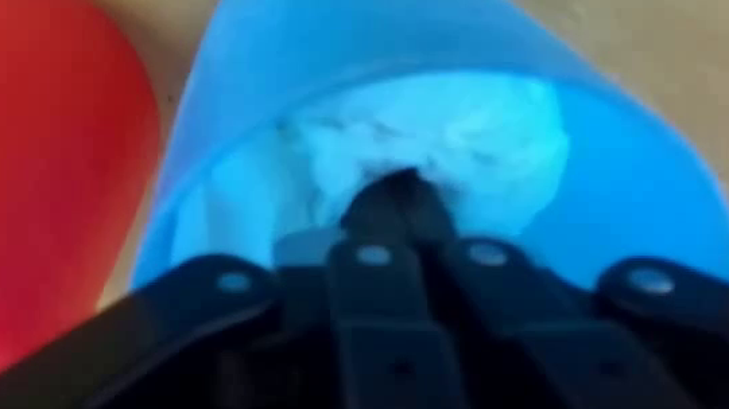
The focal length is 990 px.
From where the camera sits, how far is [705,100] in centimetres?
21.5

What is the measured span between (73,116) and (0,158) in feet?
0.07

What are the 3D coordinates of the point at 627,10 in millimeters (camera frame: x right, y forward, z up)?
(50, 202, 38)

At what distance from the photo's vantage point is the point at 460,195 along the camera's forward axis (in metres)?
0.17

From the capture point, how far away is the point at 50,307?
14.2 cm

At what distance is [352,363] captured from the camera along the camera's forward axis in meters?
0.10

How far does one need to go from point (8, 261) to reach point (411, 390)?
65 millimetres

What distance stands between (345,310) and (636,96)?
119 millimetres

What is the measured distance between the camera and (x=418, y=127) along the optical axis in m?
0.16

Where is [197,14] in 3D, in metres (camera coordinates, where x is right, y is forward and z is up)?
(-0.033, 0.193, 0.038)

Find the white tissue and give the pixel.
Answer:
[457,137]

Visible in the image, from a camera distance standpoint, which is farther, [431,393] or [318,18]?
[318,18]

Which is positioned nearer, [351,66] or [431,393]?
[431,393]

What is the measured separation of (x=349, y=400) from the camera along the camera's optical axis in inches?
3.76

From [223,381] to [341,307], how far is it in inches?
0.68

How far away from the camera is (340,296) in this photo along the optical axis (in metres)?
0.12

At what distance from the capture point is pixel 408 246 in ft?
0.45
